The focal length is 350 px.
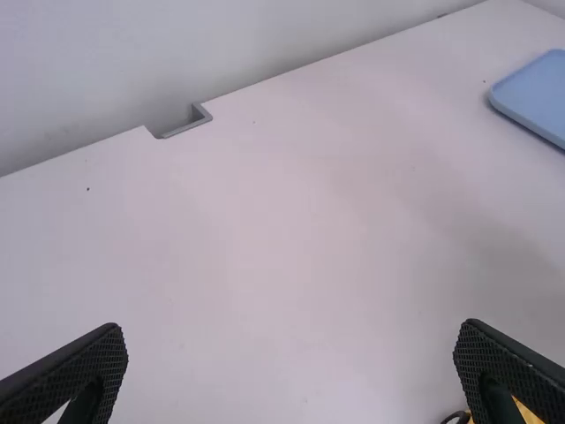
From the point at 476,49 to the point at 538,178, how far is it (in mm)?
295

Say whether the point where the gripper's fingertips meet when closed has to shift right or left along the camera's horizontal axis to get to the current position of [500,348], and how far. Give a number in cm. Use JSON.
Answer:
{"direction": "right", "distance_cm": 4.6}

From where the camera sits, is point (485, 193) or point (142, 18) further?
point (485, 193)

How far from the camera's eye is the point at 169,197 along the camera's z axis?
0.998ft

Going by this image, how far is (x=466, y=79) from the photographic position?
498 millimetres

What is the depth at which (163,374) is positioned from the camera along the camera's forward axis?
219mm

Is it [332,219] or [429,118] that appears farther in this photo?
[429,118]

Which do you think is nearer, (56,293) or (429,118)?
(56,293)

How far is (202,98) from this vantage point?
0.413 metres

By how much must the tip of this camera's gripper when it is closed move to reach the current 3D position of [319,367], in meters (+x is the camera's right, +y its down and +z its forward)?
(0.019, 0.069, 0.140)

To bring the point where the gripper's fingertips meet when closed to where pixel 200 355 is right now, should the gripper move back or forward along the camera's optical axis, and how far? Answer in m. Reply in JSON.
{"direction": "forward", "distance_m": 0.134}

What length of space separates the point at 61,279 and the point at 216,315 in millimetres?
116

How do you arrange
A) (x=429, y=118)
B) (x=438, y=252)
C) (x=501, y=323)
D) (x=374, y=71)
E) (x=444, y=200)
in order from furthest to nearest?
(x=374, y=71) → (x=429, y=118) → (x=444, y=200) → (x=438, y=252) → (x=501, y=323)

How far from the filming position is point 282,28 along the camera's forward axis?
1.393ft

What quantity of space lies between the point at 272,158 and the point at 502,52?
1.584 ft

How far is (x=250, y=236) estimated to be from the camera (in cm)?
29.0

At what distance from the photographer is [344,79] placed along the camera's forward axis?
45.6cm

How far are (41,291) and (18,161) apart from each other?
15.2 cm

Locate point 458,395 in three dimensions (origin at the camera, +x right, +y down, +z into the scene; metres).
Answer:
(0.116, 0.124, 0.235)

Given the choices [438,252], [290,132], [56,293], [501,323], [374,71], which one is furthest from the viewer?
[374,71]

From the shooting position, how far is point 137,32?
314 mm

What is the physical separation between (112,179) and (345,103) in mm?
275

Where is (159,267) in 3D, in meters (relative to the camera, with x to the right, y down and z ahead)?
(-0.100, 0.040, 0.263)

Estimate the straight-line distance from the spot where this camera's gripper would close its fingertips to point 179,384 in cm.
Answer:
15.9

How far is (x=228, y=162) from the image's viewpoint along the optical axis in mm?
338

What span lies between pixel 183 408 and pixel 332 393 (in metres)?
0.095

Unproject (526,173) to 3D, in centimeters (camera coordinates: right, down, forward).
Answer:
(26.8, -4.7, 38.7)
